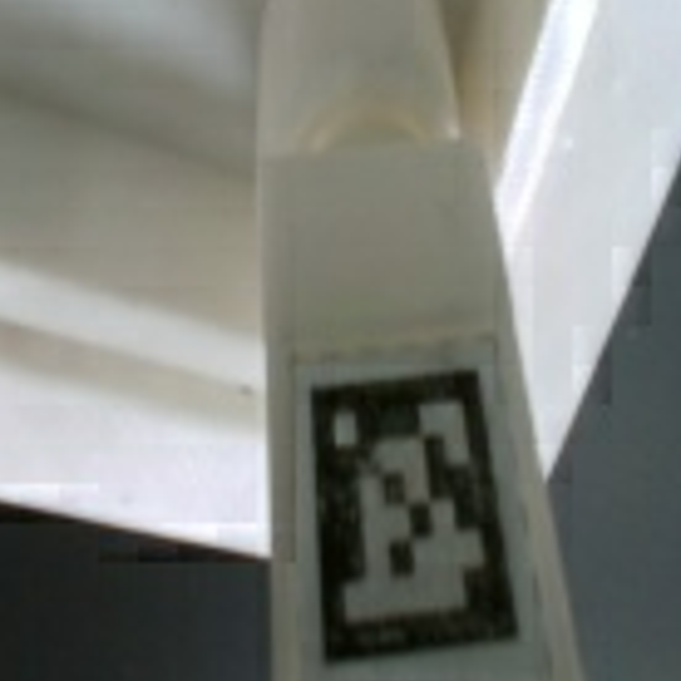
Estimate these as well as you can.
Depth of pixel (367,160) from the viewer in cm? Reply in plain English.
Estimated at 10.4cm.
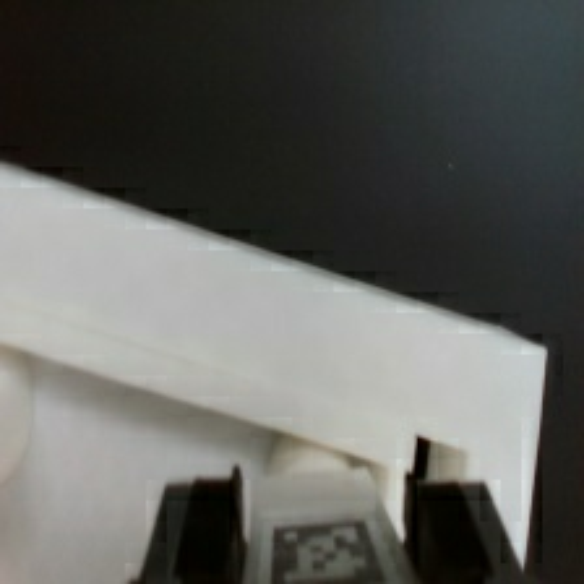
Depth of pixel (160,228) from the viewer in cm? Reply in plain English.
Estimated at 11.5cm.
